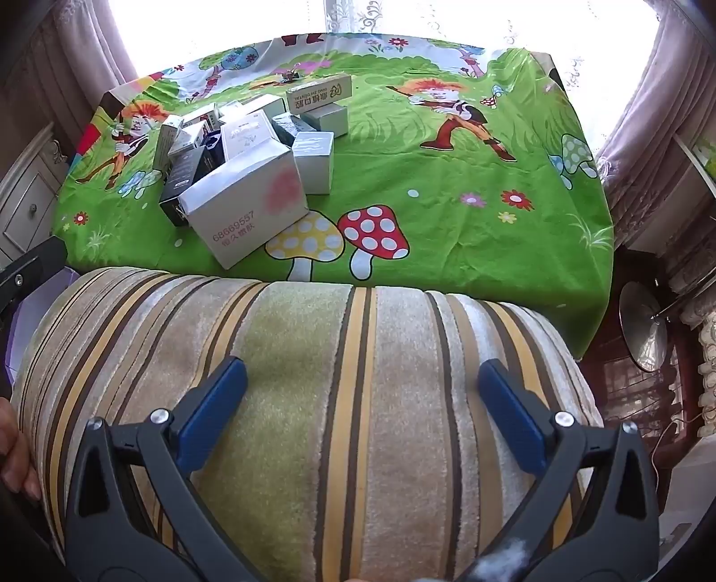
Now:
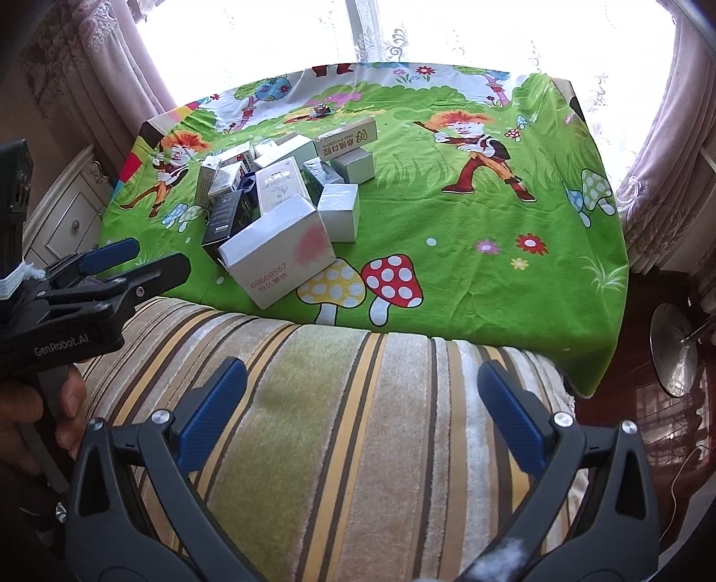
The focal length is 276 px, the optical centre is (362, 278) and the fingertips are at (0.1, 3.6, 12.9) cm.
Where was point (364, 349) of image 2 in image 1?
[353, 303]
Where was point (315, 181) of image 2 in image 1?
[285, 133]
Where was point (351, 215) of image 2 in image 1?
[326, 162]
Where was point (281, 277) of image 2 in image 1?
[247, 229]
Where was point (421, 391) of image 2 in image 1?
[431, 349]
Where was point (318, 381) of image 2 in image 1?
[302, 345]
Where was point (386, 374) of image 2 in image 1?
[386, 329]
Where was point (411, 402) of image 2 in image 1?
[422, 364]
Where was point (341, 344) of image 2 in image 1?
[324, 297]
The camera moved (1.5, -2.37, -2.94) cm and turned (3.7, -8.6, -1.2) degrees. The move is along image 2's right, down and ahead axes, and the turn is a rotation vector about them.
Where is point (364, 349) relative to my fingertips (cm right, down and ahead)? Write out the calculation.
Same point in image 1: (353, 303)
Lens distortion: small
Corrected for the turn = (353, 303) rotated by (-3.7, 8.6, 1.2) degrees = (394, 322)
Parallax in x = 394 - 364 = 30 px
Pixels from centre = 394 - 362 = 32 px
Depth = (focal length * move right - pixels from centre * move ahead) / parallax = (276 * 1.5 - 32 * (-2.94)) / 30 = (414 - (-94.08)) / 30 = 508.08 / 30 = 16.9 cm
Right of the camera ~ 0.1 cm
Down from the camera ~ 4.5 cm
Offset = (right, down, depth) - fingertips = (0.1, 4.5, 16.9) - (0.1, 3.6, 12.9) = (0.0, 0.9, 4.0) cm
Between the fingers? no
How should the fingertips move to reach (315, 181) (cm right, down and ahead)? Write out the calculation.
Same point in image 1: (285, 133)
Lens distortion: too large to triangulate
Depth ~ 30.6 cm
Right of the camera ~ -5.4 cm
Down from the camera ~ -11.3 cm
Offset = (right, down, depth) - fingertips = (-5.4, -11.3, 30.6) - (0.1, 3.6, 12.9) = (-5.5, -14.9, 17.7) cm
Between the fingers? no
